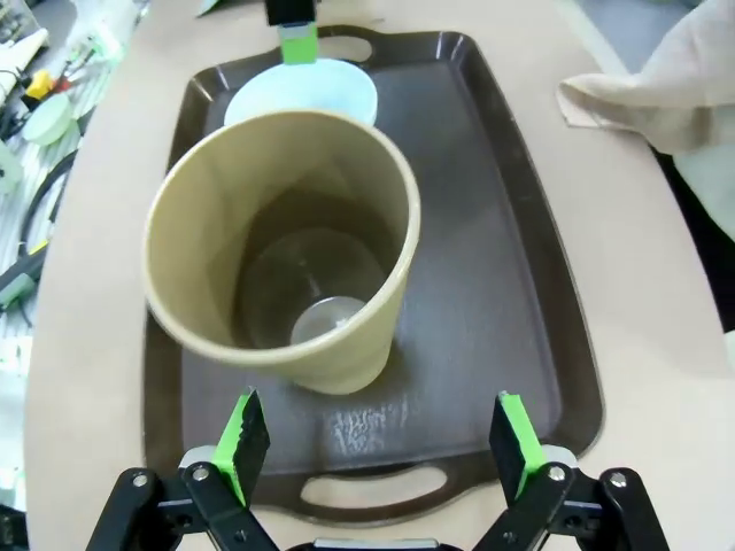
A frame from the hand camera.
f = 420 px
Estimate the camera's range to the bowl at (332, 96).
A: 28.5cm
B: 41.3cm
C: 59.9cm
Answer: A
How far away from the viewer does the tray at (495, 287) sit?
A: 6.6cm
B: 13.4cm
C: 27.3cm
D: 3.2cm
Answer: C
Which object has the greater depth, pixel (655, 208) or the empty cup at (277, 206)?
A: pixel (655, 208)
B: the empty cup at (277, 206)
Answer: A
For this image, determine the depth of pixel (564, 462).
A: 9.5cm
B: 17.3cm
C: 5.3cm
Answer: A
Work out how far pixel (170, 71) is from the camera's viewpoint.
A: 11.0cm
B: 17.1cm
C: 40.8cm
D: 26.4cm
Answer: C
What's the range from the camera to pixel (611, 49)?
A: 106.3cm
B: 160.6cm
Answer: B
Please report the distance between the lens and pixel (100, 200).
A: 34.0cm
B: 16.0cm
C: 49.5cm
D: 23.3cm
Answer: A
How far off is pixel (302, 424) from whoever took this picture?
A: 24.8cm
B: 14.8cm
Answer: A
